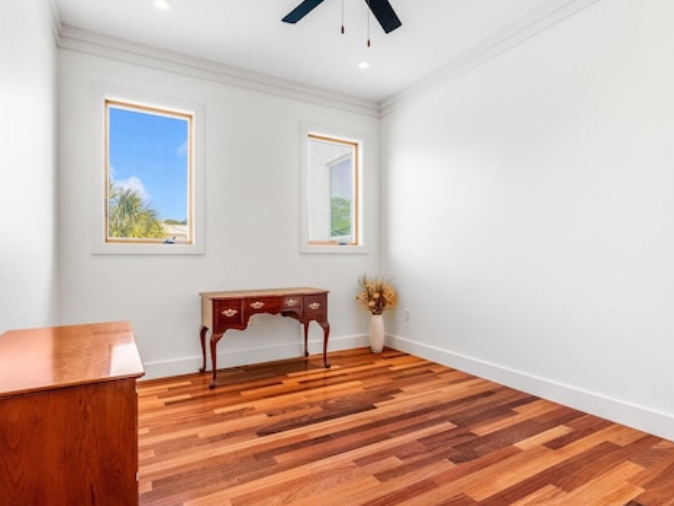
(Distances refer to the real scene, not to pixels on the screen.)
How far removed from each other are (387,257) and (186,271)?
2.20 metres

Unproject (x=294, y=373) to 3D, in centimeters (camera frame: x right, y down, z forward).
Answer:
(-38, 108, 344)

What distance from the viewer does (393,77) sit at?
391 cm

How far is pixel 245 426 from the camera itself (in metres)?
2.39

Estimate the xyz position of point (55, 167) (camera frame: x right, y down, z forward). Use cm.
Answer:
(-213, -64, 289)

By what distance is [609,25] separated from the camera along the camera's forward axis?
252cm

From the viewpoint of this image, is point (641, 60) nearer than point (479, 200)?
Yes

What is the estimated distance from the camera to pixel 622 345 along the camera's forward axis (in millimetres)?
2466

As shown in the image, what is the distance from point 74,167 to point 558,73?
12.2 feet

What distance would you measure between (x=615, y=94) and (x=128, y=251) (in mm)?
3720

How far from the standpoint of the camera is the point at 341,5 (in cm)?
275

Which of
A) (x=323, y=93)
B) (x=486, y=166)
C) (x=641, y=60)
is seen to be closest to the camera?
(x=641, y=60)

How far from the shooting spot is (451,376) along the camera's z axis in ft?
11.1

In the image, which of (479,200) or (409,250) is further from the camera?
(409,250)

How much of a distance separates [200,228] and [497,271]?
2.62 meters

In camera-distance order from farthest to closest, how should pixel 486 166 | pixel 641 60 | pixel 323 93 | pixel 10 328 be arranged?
pixel 323 93 > pixel 486 166 > pixel 641 60 > pixel 10 328

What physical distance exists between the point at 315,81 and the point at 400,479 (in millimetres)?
3578

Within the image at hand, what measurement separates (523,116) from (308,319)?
2459 millimetres

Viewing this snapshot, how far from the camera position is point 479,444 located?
2.17 m

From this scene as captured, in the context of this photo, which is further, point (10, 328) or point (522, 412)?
point (522, 412)

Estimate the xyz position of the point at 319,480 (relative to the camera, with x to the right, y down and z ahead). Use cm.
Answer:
(-8, 108, 181)

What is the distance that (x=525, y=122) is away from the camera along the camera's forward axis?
9.94ft

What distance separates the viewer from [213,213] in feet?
11.7
